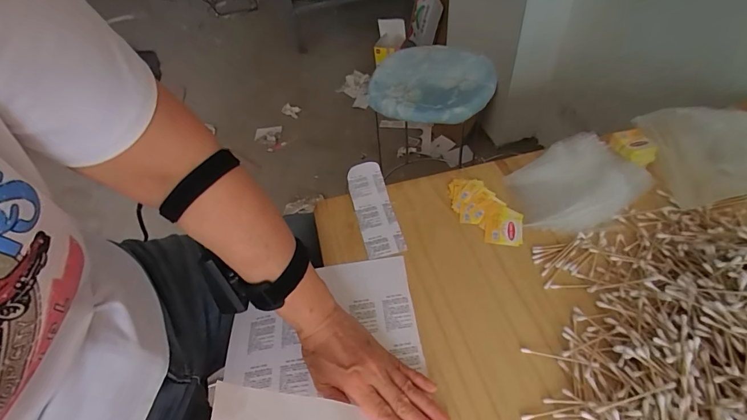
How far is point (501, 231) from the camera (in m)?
0.500
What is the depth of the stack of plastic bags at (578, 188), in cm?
51.6
